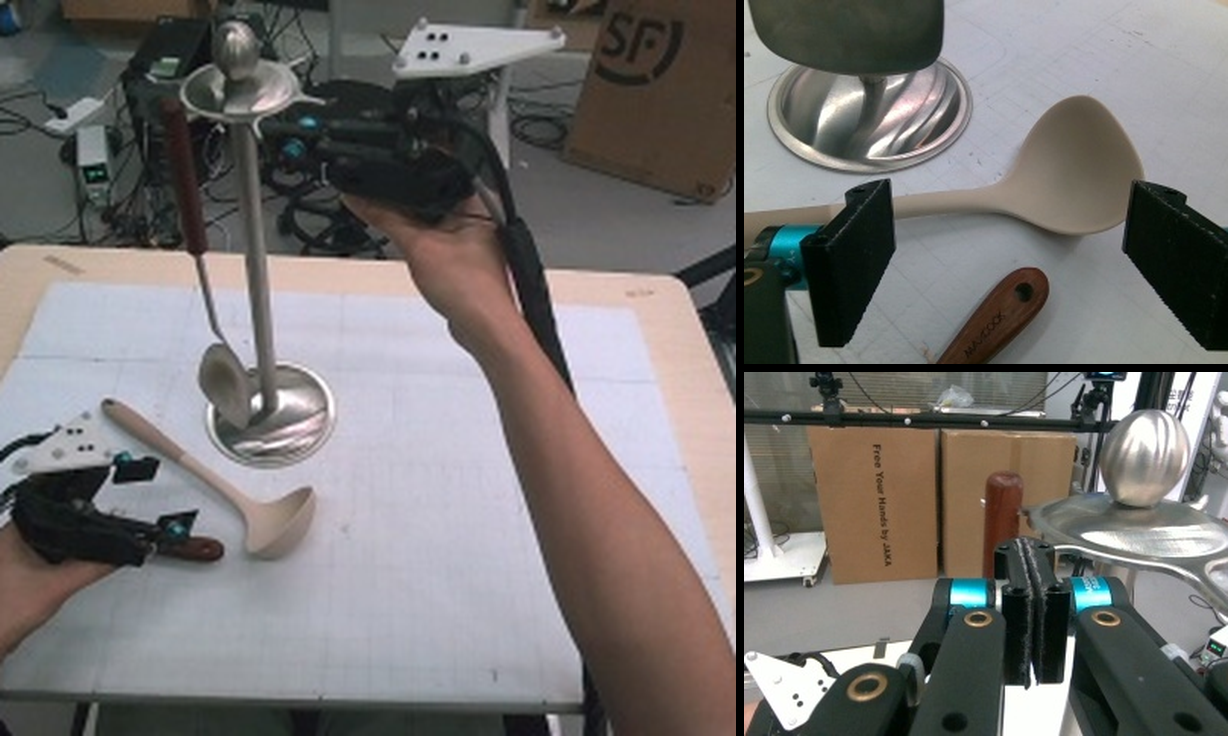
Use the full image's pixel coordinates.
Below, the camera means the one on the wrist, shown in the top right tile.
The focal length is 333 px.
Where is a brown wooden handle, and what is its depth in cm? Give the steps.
Location: (995, 322)
Edge pixels: (976, 309), (1008, 342)
Size in the image = √((1008 − 976)² + (342 − 309)²) = 46 px
Physical size ≈ 2.1 cm
Depth = focal length × physical size / size in the image = 333 × 2.1 / 46 = 15.2 cm
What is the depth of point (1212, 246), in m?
0.069
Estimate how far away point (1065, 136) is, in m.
0.208
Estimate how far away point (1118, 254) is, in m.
0.201
